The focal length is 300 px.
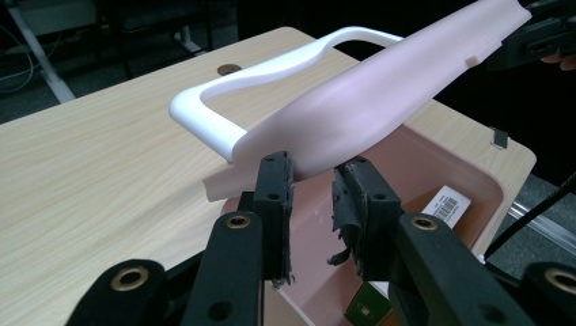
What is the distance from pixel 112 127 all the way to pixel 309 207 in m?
0.329

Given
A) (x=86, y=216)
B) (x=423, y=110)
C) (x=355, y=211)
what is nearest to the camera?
(x=355, y=211)

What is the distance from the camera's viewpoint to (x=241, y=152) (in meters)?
0.137

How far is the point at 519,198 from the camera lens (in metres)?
1.239

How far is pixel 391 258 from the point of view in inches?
2.99

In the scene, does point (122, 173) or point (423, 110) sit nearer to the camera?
point (122, 173)

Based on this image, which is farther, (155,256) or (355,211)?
(155,256)

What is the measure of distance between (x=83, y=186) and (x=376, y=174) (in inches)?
16.02

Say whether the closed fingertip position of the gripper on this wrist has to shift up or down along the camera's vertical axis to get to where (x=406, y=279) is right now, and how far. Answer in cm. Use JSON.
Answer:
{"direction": "down", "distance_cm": 2.1}

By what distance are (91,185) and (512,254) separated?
1.354 metres

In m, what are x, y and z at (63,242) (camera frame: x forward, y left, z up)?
(0.323, 0.248, -0.089)

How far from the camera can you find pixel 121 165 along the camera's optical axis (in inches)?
15.89

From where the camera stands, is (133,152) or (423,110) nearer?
(133,152)

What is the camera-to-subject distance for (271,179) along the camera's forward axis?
0.086 metres

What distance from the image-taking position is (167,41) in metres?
1.911

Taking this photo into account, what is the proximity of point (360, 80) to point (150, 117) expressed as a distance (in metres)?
0.452

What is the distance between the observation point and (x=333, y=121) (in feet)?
0.309

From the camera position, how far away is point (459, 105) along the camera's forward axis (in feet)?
3.762

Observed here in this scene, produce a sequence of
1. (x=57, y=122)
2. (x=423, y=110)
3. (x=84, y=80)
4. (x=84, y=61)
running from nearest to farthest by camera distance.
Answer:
(x=57, y=122), (x=423, y=110), (x=84, y=80), (x=84, y=61)

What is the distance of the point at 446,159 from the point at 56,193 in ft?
1.491

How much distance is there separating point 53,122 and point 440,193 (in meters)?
0.542

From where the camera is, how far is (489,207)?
264 millimetres

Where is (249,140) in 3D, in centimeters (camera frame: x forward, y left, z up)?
(12.6, 1.6, 0.9)

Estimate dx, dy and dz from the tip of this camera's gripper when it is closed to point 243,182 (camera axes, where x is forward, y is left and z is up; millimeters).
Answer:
(44, 33, -4)

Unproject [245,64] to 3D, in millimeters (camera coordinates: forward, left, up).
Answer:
(606, 85, 202)

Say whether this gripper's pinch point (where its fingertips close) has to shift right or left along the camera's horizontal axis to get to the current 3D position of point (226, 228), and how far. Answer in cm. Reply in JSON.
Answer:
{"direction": "left", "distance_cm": 2.5}

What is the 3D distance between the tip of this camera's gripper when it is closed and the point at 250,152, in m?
0.034
